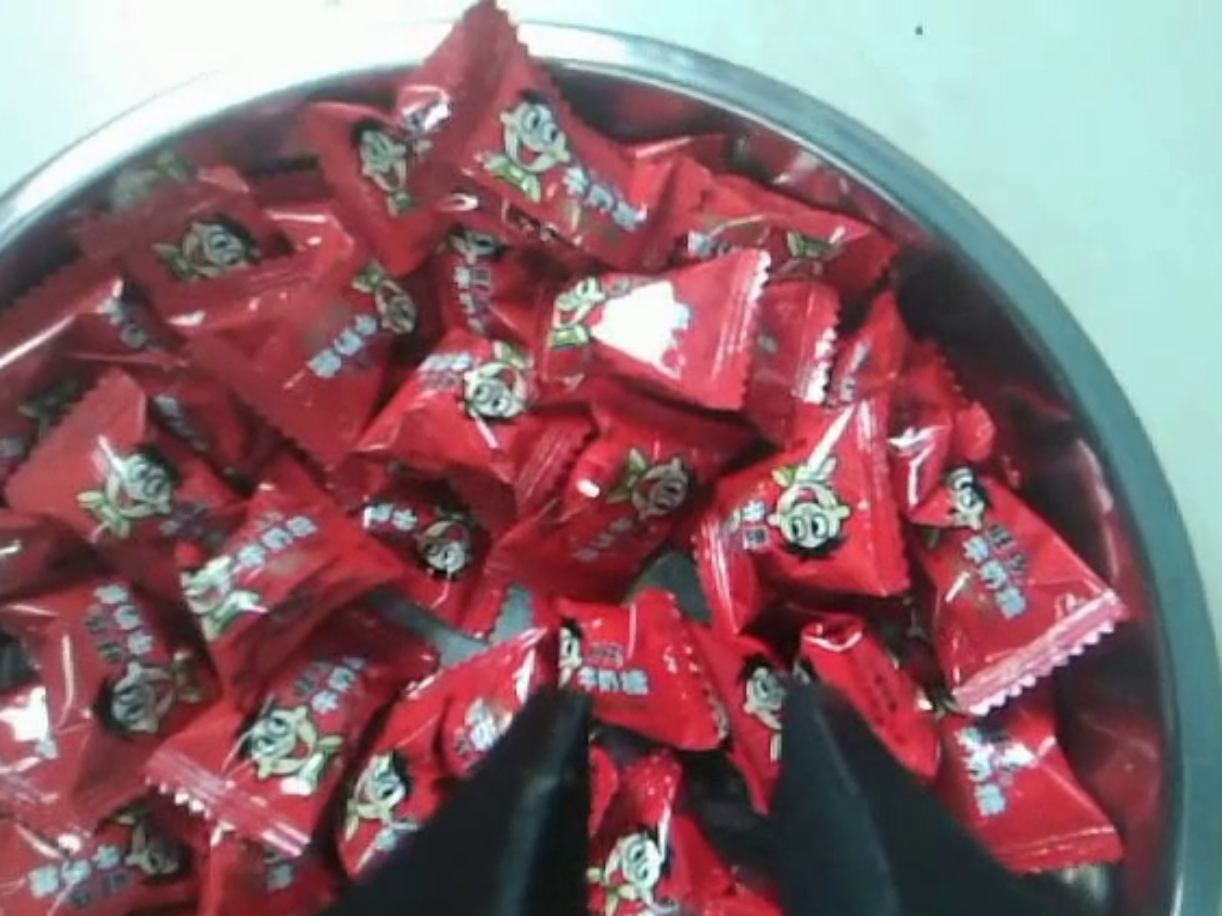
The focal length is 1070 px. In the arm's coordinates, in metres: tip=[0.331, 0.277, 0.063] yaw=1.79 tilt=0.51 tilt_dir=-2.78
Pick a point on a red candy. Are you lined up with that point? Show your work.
Red candy: at (1021, 602)
Spot straight below the gripper: (705, 723)
Error right in the picture: about 0.051 m
Error up in the picture: about 0.020 m
Picture right, in the arm's axes = (cos(yaw), sin(yaw)) = (cos(1.79), sin(1.79)) = (-0.217, 0.976)
Picture up, in the arm's axes = (-sin(yaw), cos(yaw)) = (-0.976, -0.217)
Move = error right * picture right + error up * picture up = 0.051 * (-0.217, 0.976) + 0.020 * (-0.976, -0.217) = (-0.031, 0.045) m
Goal = tip + move = (0.331, 0.277) + (-0.031, 0.045) = (0.300, 0.322) m
Length of the move = sqrt((-0.031)^2 + 0.045^2) = 0.055 m
Lined up (within 0.02 m)? 0.055 >= 0.02, so no
